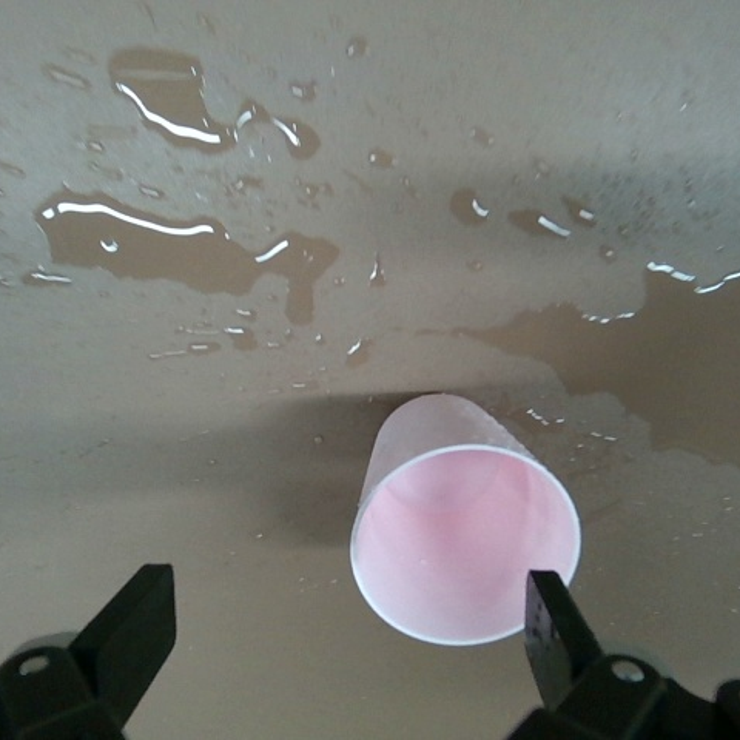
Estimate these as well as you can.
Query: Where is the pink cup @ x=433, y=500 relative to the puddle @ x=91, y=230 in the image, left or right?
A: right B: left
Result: A
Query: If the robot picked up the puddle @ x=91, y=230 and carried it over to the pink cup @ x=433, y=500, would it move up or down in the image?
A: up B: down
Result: B
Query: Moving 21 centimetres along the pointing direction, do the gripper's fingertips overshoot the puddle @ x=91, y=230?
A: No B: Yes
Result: B
